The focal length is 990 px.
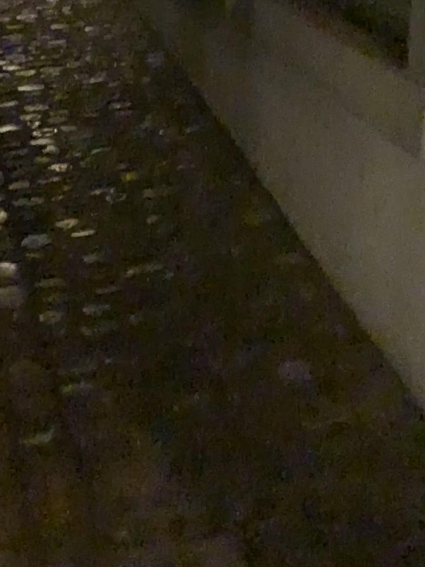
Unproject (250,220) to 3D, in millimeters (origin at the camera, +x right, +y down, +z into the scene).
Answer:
(108, -177, 2792)

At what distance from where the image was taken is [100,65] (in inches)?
156

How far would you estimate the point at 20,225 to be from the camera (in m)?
2.76

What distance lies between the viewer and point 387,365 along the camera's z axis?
218 centimetres

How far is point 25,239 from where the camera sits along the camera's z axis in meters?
2.69

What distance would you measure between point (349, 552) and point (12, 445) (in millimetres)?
676

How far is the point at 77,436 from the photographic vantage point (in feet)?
6.60

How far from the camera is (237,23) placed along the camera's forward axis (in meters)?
3.14

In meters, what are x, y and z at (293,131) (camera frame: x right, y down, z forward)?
(0.22, -0.41, 2.68)

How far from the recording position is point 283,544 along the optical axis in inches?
69.5

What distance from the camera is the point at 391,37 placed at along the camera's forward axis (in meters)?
2.20

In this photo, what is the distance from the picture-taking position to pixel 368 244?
7.37 ft

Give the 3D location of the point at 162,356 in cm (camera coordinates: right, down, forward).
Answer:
(-11, 16, 224)
